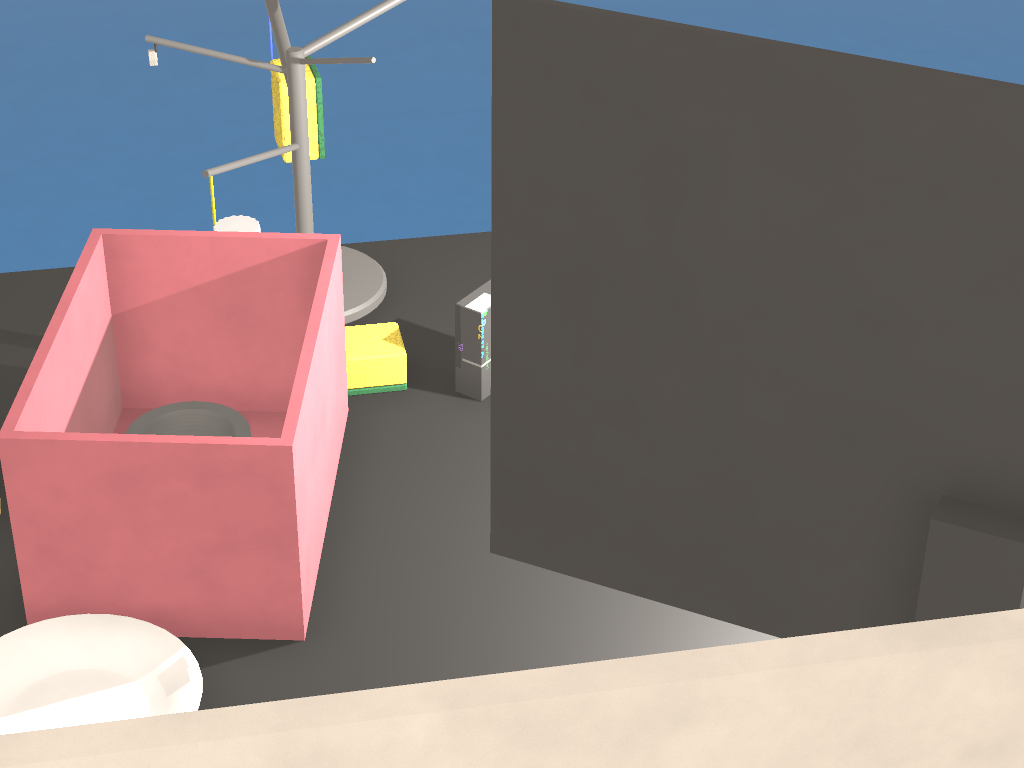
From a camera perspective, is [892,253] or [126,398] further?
[126,398]

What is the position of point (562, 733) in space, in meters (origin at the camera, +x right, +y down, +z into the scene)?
(0.023, 0.156, 0.864)

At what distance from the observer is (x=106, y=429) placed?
5.193 feet

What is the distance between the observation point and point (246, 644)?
1.387 metres

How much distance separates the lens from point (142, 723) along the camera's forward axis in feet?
2.739

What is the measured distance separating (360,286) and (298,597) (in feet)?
1.602

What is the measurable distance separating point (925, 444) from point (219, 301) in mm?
703

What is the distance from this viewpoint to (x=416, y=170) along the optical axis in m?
3.797

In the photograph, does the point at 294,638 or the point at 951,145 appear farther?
the point at 294,638

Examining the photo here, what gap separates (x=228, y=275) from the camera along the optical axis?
61.65 inches

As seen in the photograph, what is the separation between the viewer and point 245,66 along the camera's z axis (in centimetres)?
421.6

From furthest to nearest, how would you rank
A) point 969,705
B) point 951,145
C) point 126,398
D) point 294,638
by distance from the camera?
point 126,398, point 294,638, point 951,145, point 969,705

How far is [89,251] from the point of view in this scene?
1.524 meters

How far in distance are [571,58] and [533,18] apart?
0.029 meters

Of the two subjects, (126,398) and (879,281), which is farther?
(126,398)

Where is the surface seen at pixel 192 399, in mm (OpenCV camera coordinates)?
(-270, 13, 1632)

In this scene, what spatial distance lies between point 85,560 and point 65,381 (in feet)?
0.517

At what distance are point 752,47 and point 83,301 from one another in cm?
68.9

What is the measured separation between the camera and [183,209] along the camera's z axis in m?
3.650

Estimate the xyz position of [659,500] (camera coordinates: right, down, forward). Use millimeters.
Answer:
(89, 70, 1162)

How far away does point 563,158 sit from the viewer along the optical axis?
107.1 centimetres

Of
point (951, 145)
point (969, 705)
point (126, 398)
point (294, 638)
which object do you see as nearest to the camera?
point (969, 705)

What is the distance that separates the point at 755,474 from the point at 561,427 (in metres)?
0.123
